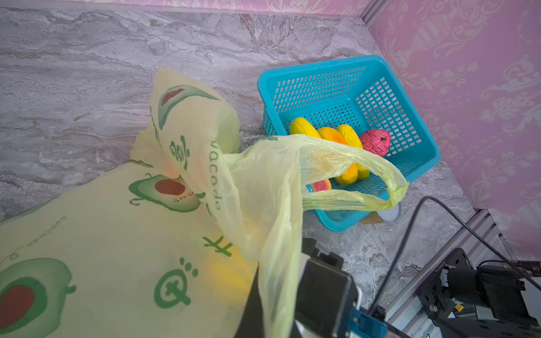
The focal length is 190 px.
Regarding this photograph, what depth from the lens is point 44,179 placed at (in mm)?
259

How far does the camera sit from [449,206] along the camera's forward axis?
1.739 feet

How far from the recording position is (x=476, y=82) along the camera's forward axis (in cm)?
53.4

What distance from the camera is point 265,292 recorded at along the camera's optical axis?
73mm

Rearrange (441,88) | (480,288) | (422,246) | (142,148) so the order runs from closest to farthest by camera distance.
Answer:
1. (142,148)
2. (480,288)
3. (422,246)
4. (441,88)

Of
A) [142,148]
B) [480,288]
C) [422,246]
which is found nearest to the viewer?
[142,148]

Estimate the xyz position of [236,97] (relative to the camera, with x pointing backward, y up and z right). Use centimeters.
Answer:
(-40.2, 13.4, -6.8)

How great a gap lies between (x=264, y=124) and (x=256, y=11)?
344 millimetres

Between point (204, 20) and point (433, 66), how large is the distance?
0.69 m

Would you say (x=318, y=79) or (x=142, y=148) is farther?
(x=318, y=79)

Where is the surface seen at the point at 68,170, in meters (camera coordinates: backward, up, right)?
(-0.271, -0.006, -0.285)

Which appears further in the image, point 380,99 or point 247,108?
point 380,99

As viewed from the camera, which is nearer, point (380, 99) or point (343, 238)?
point (343, 238)

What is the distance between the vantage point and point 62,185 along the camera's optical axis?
0.864 ft

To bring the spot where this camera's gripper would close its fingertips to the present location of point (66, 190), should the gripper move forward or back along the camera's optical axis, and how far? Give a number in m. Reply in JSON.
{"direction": "forward", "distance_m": 0.169}

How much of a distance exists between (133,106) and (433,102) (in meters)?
0.84

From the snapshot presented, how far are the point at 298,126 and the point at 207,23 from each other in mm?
318

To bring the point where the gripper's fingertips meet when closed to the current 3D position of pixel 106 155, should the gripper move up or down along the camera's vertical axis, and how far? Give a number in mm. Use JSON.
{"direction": "up", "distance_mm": 65}

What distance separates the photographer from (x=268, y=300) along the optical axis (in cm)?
7.1

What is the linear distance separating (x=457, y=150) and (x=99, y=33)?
0.97 meters

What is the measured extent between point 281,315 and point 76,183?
34.6 centimetres

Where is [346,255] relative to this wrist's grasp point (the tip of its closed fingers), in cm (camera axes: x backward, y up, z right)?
(-28.4, -11.7, 15.7)

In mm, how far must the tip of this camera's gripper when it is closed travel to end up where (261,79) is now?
278

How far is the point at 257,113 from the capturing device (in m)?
0.41

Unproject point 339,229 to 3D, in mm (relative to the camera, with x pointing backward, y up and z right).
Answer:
(-269, -84, 100)

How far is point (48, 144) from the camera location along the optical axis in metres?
0.27

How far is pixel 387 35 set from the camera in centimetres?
69.1
